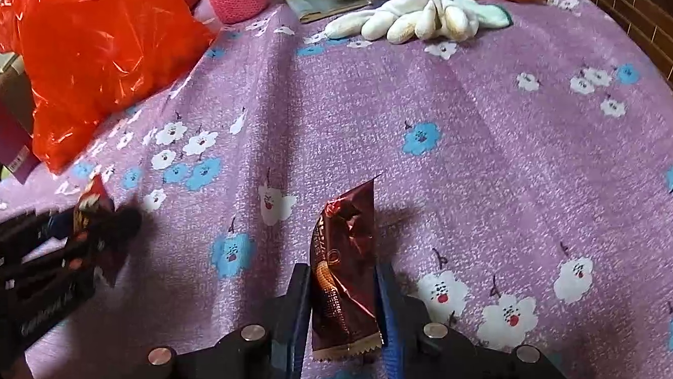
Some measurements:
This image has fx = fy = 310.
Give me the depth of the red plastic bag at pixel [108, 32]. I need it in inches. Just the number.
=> 8.7
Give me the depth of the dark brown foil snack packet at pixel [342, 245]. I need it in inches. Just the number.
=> 4.6
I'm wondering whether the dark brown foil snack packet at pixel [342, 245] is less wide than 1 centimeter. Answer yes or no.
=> no
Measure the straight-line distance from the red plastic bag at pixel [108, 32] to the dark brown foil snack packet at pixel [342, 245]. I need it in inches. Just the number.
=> 12.5
